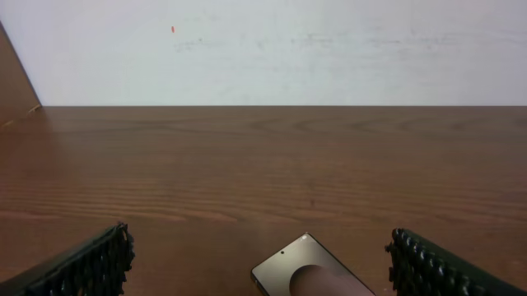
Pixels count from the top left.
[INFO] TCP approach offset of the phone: 106 millimetres.
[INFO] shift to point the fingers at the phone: Right: 36 millimetres, down: 145 millimetres.
